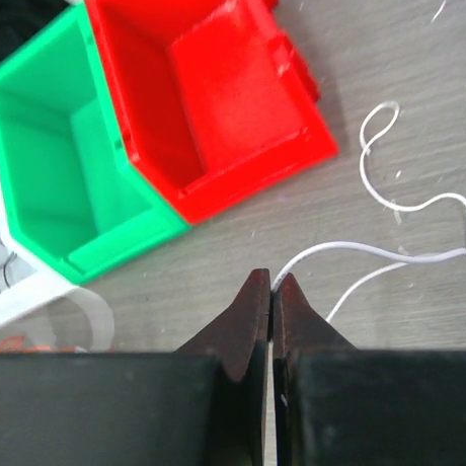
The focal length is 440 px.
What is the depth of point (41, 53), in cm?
34.1
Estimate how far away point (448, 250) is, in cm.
27.3
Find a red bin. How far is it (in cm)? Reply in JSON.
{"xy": [211, 83], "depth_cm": 35.5}
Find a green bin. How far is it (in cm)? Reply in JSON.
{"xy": [89, 215], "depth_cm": 39.0}
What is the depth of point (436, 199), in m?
0.279
